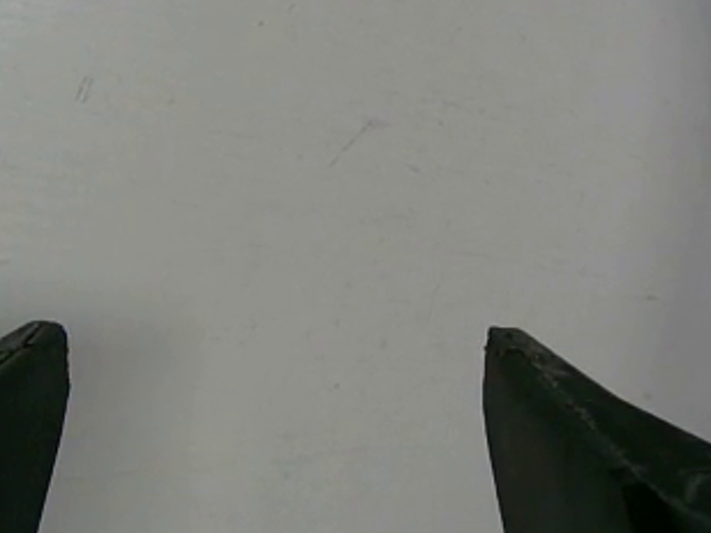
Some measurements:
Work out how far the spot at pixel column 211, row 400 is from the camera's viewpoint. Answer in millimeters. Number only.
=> 281
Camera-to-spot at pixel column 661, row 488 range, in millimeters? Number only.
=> 83
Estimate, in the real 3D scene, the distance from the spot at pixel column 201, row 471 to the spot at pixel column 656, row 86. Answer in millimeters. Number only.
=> 256
